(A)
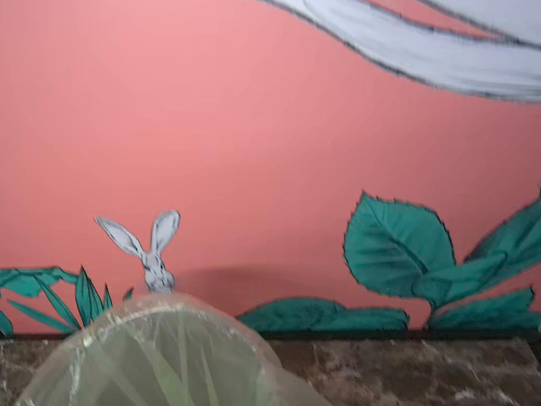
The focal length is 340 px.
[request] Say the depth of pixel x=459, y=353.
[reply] 63 cm
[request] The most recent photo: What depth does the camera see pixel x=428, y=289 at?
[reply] 65 cm
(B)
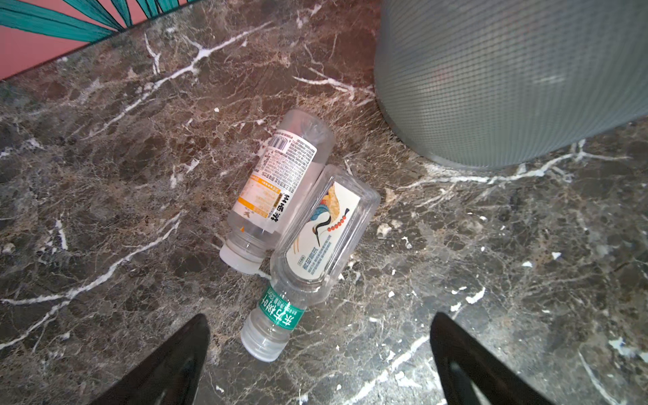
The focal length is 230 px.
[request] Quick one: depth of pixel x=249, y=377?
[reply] 22 cm
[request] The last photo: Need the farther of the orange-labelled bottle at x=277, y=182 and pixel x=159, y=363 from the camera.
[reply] The orange-labelled bottle at x=277, y=182
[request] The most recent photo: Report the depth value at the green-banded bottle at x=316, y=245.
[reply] 18 cm
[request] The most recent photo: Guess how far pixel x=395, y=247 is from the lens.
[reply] 24 cm
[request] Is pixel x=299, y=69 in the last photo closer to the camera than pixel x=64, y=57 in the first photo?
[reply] Yes
